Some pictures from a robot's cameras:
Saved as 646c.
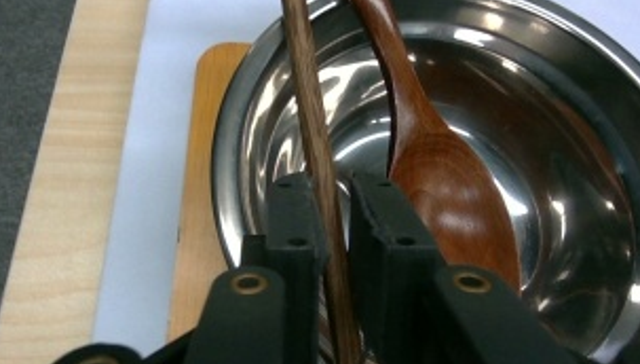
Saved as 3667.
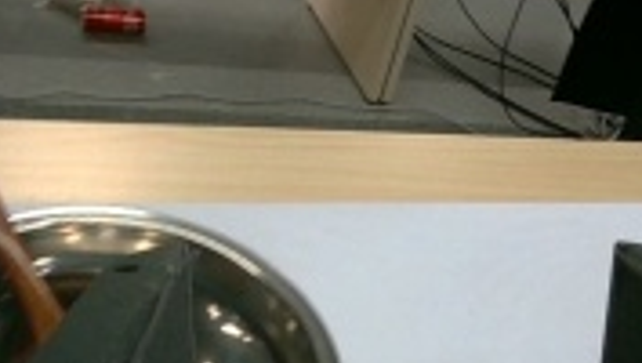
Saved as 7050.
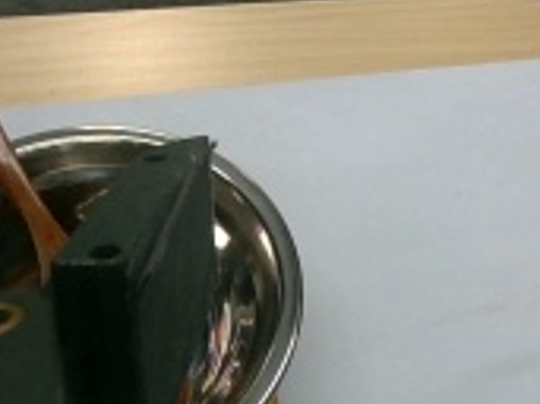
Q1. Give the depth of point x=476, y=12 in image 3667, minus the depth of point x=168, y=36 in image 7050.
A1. 2082 millimetres

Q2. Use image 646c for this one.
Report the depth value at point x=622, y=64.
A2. 143 millimetres

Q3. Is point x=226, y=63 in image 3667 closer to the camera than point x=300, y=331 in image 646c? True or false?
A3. false

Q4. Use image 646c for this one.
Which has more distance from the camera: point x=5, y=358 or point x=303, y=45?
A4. point x=5, y=358

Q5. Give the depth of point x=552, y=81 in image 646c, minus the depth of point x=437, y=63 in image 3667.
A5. -2026 millimetres

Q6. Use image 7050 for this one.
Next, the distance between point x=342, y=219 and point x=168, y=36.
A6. 173 millimetres

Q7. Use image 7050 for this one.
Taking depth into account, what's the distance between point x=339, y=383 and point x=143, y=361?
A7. 197 millimetres

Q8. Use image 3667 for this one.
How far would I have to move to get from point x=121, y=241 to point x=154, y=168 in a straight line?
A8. 153 millimetres

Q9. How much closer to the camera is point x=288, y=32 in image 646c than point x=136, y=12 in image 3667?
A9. 1822 millimetres

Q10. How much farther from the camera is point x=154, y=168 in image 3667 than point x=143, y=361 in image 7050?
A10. 338 millimetres

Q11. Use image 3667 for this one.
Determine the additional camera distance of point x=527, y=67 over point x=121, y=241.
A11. 1987 millimetres

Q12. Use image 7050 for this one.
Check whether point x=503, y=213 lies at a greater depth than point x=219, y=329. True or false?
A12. true

